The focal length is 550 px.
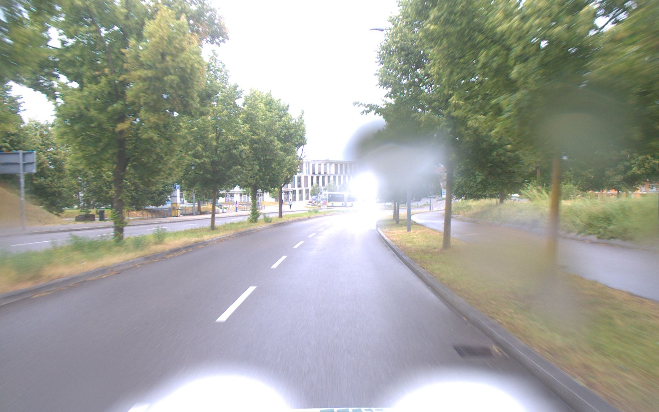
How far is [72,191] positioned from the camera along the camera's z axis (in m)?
44.2

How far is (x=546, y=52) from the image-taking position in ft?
21.3

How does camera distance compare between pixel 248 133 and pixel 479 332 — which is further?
pixel 248 133

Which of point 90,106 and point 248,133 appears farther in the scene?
point 248,133

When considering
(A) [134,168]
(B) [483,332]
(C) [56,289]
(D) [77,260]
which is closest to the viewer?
(B) [483,332]

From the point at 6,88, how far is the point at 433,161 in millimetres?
10483

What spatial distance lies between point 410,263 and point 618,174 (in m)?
31.2

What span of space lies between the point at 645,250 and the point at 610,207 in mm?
4400

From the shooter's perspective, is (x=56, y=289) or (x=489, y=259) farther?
(x=489, y=259)

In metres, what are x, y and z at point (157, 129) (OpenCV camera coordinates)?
(-5.01, -1.96, 15.60)

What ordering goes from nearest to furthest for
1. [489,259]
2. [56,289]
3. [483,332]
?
[483,332] < [56,289] < [489,259]

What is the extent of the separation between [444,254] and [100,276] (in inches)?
332

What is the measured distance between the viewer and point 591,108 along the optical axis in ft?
20.4

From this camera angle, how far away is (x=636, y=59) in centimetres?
358

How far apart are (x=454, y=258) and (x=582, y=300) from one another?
20.4 feet

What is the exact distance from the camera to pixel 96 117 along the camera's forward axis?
14680mm

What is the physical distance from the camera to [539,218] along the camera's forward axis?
23.5m

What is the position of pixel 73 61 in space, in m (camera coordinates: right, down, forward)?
(-7.42, -3.81, 15.71)

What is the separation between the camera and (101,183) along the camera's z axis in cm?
4389

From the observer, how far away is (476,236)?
69.0ft

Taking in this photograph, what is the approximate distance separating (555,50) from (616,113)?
1017 mm

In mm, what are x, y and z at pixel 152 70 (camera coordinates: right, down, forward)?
(-4558, -3145, 13847)

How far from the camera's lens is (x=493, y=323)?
6608 mm
